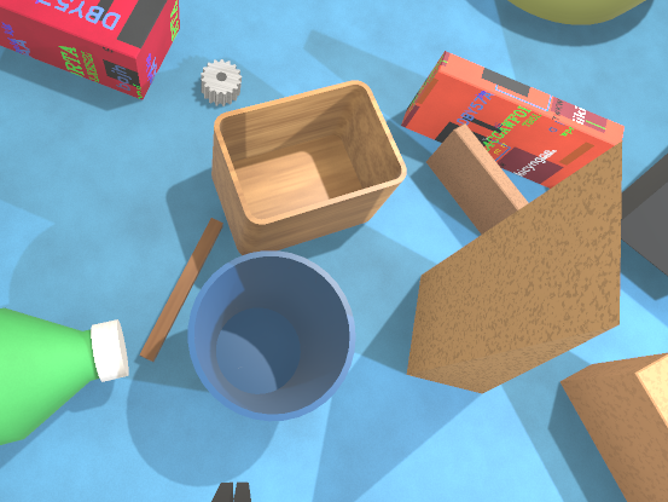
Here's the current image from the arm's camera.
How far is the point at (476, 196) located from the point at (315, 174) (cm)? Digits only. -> 10.6
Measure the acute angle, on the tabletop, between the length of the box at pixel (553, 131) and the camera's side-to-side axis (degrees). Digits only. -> 20
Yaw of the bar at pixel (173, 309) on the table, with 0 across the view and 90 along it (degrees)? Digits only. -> 68
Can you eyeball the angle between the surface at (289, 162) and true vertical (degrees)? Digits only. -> 90
